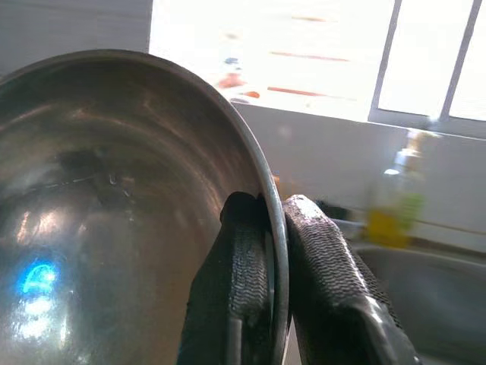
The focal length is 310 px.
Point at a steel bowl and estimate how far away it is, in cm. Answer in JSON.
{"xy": [125, 153], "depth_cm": 13.7}
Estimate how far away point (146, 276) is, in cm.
12.7
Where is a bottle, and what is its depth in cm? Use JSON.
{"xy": [397, 203], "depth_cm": 48.6}
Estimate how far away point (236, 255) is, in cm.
6.6
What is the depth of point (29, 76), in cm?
11.2
